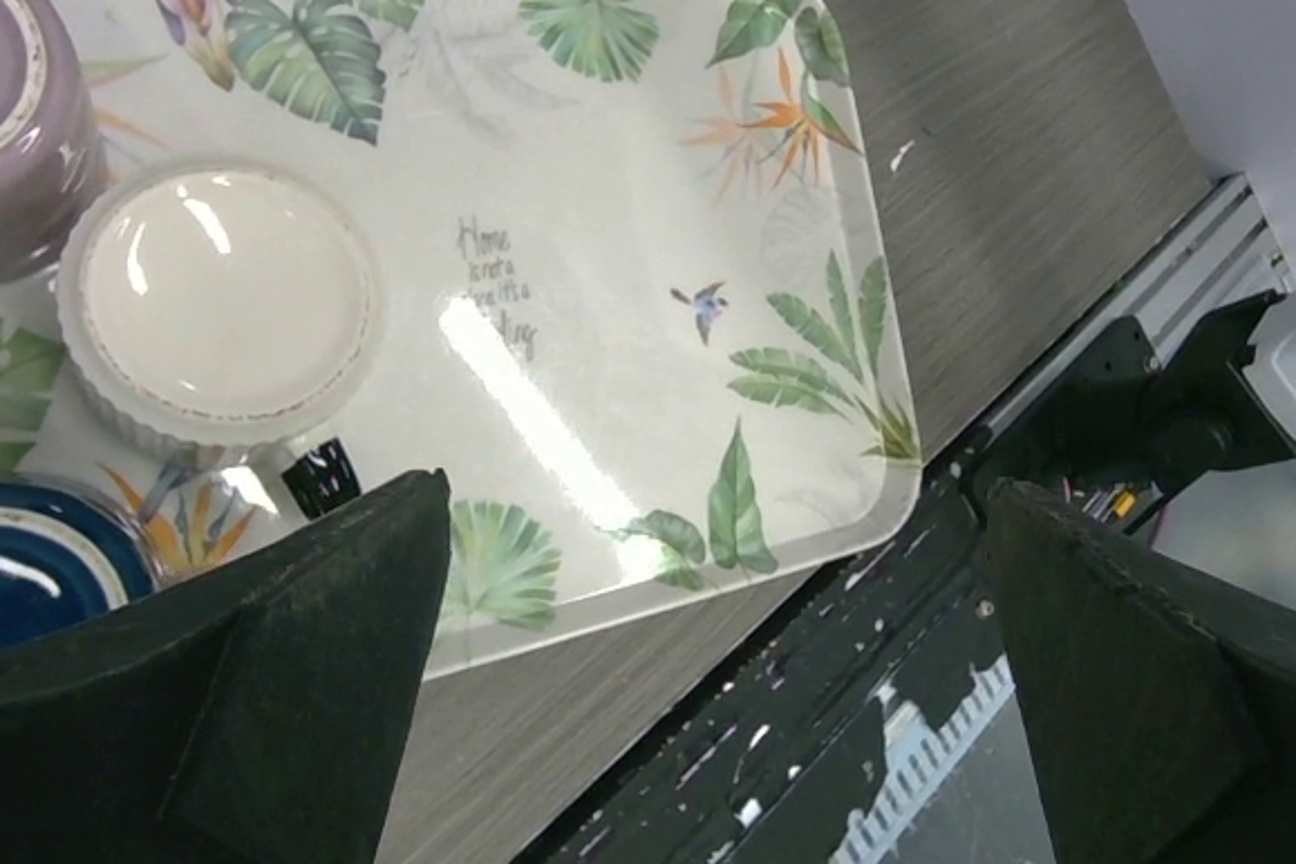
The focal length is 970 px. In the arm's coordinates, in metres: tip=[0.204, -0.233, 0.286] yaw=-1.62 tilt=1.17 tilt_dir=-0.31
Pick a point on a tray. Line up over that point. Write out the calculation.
Tray: at (679, 189)
Spot straight below the gripper: (354, 545)
Offset right in the image ≈ 0.135 m
Offset up in the image ≈ 0.173 m
Image right, in the arm's axes = (cos(yaw), sin(yaw)) = (cos(-1.62), sin(-1.62)) = (-0.049, -0.999)
Image up, in the arm's axes = (-sin(yaw), cos(yaw)) = (0.999, -0.049)
Move = offset right × image right + offset up × image up = 0.135 × (-0.049, -0.999) + 0.173 × (0.999, -0.049) = (0.166, -0.143) m
New position = tip + move = (0.204, -0.233) + (0.166, -0.143) = (0.370, -0.376) m
Length of the move = √(0.166² + (-0.143)²) = 0.219 m
Already lined up (within 0.02 m)? 0.219 ≥ 0.02, so no
